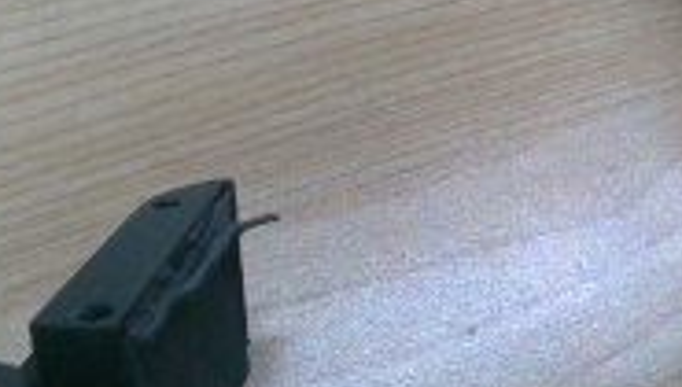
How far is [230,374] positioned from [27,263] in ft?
0.142

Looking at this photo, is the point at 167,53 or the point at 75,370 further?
the point at 167,53

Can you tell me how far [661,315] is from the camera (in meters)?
0.120

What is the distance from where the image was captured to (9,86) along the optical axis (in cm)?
13.6

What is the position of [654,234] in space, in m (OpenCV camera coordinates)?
(0.052, 0.007, 0.127)

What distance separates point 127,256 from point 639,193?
8.7cm

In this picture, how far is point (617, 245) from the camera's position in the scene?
12.6 centimetres

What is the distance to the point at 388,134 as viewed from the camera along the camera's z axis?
0.135 meters

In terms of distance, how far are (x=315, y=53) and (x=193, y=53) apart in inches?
0.80

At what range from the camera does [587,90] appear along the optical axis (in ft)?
0.465

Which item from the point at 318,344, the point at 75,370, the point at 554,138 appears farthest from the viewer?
the point at 554,138

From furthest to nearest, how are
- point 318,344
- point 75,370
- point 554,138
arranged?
1. point 554,138
2. point 318,344
3. point 75,370

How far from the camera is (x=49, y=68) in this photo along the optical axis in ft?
0.452

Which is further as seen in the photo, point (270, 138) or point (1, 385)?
point (270, 138)

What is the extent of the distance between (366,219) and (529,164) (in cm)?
3.0

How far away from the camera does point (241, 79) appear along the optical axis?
0.455 ft

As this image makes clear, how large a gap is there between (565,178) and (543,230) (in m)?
0.011

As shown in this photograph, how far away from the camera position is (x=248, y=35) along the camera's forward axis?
0.471 ft

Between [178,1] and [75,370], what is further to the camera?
[178,1]

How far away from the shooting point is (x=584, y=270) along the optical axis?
0.404ft

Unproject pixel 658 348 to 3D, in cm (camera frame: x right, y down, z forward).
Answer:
(4.9, 2.4, 11.7)

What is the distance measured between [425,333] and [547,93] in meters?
0.051

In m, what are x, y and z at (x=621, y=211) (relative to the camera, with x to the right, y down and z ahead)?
(0.047, 0.003, 0.129)
